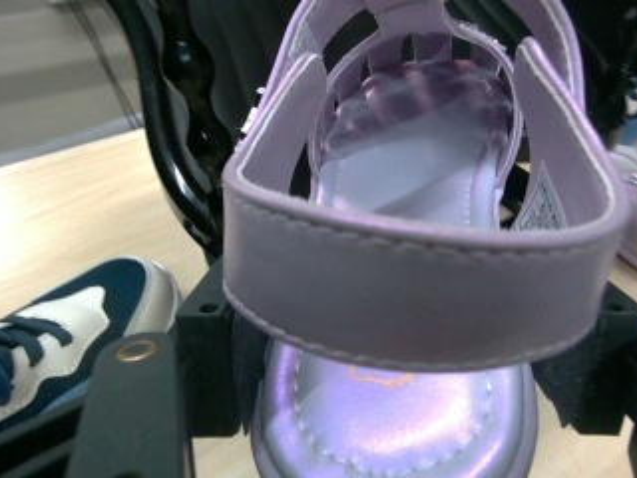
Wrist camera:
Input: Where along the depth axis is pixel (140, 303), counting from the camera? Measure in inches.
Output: Approx. 9.7 inches.
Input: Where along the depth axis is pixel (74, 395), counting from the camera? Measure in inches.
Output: Approx. 8.0 inches.
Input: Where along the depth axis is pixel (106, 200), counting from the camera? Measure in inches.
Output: Approx. 15.1 inches.
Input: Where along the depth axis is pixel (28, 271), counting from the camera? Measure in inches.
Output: Approx. 12.9 inches.
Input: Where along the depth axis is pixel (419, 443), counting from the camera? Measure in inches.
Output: Approx. 2.8 inches.
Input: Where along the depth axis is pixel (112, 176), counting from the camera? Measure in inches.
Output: Approx. 16.2 inches.
